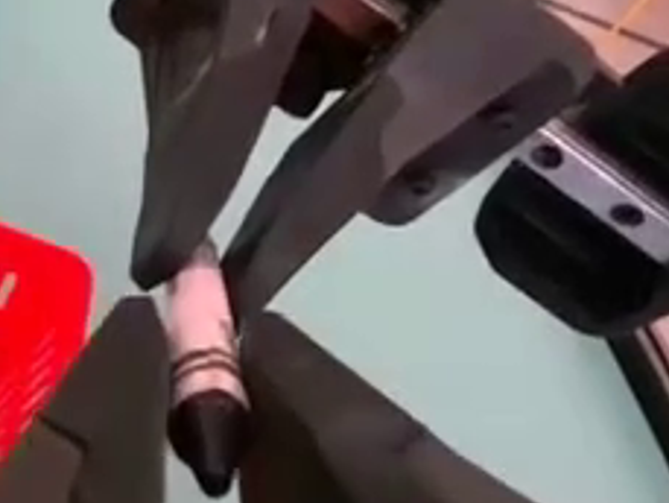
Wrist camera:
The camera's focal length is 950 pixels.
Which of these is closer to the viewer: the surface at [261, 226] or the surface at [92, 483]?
the surface at [92, 483]

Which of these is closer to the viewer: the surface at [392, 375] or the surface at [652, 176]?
the surface at [652, 176]

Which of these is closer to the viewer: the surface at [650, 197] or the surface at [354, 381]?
the surface at [354, 381]

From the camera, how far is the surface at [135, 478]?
6.6cm

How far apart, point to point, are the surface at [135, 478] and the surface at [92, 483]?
0.3cm

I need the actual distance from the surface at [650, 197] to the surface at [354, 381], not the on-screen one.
14.5cm

